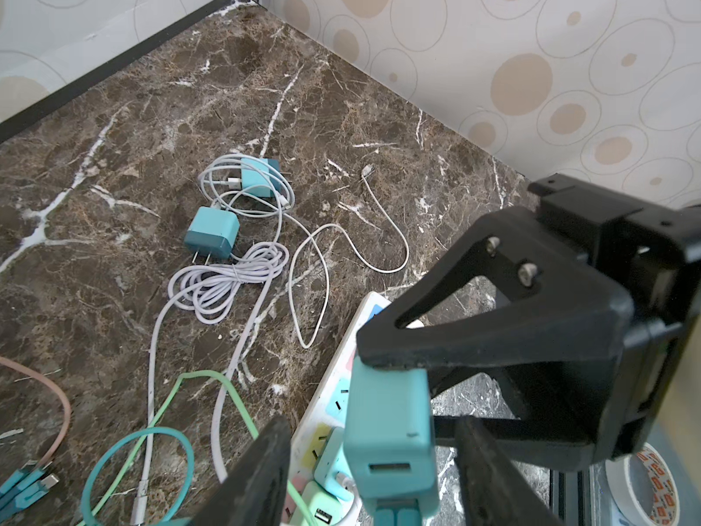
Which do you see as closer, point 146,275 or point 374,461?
point 374,461

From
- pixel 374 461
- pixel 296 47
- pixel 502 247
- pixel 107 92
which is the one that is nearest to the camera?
pixel 374 461

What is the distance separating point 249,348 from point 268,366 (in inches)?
1.05

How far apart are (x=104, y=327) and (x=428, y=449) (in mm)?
322

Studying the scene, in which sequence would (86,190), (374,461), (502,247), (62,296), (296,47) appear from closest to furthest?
1. (374,461)
2. (502,247)
3. (62,296)
4. (86,190)
5. (296,47)

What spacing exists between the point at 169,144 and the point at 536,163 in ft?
2.23

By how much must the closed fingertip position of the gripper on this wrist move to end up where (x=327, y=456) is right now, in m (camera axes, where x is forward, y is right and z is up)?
(0.147, -0.026, -0.098)

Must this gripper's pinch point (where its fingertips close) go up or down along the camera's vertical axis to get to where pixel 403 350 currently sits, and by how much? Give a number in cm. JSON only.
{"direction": "up", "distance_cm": 2.2}

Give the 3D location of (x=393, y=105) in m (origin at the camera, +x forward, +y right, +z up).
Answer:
(0.544, 0.082, 0.275)

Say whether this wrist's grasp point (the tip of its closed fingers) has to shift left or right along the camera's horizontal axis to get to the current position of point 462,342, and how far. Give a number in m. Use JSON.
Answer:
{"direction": "right", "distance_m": 0.027}

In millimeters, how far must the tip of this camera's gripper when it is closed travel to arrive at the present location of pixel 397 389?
14

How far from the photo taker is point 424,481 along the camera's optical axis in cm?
8.6

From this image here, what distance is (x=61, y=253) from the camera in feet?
1.00

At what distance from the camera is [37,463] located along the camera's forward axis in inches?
9.52

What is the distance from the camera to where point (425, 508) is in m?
0.09

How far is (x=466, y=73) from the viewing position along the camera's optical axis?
0.55 m

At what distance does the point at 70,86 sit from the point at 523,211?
53.5cm

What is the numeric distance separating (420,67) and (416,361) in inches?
25.01

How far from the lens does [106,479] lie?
24.9 centimetres

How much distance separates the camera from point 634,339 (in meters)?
0.08

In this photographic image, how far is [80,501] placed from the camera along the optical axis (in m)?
0.24

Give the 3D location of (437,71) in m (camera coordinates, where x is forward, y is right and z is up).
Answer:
(0.571, 0.174, 0.356)

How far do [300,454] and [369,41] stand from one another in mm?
661

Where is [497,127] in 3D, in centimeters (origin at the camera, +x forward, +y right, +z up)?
(59.6, 31.3, 26.8)

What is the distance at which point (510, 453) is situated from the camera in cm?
11.3

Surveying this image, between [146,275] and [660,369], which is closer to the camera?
[660,369]

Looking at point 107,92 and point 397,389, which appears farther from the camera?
point 107,92
